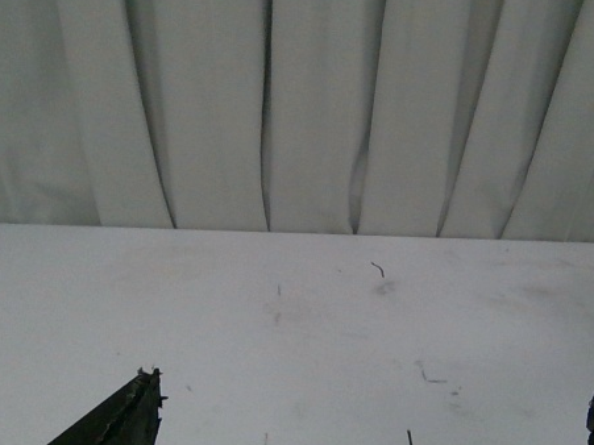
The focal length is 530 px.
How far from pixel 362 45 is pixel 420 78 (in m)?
0.071

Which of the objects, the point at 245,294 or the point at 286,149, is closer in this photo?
the point at 245,294

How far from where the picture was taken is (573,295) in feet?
1.912

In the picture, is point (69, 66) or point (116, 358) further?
point (69, 66)

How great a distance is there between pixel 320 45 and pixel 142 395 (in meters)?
0.527

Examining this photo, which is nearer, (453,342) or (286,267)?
(453,342)

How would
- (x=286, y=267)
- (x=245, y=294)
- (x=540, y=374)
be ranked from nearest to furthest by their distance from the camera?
(x=540, y=374)
(x=245, y=294)
(x=286, y=267)

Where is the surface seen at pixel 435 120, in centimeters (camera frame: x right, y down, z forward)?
(15.7, -11.5, 60.0)

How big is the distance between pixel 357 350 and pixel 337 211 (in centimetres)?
23.2

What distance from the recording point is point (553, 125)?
591 mm

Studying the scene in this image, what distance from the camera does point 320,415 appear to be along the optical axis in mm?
421

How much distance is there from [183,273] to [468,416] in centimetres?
35.0

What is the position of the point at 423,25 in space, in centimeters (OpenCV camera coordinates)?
(12.9, -19.9, 54.4)

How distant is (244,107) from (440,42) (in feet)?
0.728

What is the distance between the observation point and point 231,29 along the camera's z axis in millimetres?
563

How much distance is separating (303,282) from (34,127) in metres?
0.368

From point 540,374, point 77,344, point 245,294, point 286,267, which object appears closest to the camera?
point 540,374

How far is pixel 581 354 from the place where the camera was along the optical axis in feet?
1.609

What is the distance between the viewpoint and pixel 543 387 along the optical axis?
0.451m

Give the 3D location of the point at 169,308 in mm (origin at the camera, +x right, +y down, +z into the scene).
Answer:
(-134, 91, 554)

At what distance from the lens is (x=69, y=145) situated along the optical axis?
0.658 metres

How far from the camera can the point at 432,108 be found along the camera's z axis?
1.941ft

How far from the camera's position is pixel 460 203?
66.6 centimetres
